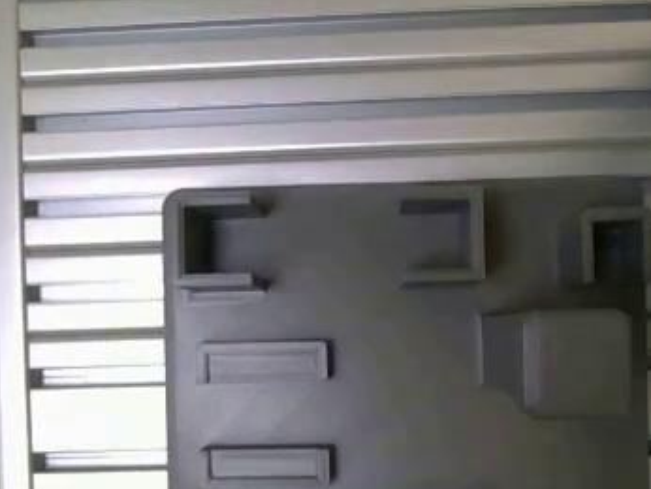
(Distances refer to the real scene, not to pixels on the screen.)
Question: distance from the spot at pixel 518,185 to the spot at pixel 162,196? Roughly is fine.
Answer: 16 cm

Question: distance camera the spot at pixel 305,160
Roughly is fine.
Answer: 35 cm

Question: Depth estimate for the spot at pixel 10,392, please. Roughly is fine.
Answer: 35 cm

Question: Can you tell how far the spot at pixel 636,106 is from the camera? Roughly is fine.
Answer: 34 cm

Question: In three-dimensional space, how far apart are the spot at pixel 612,14 and the spot at pixel 15,254? Roughly is fine.
Answer: 30 cm

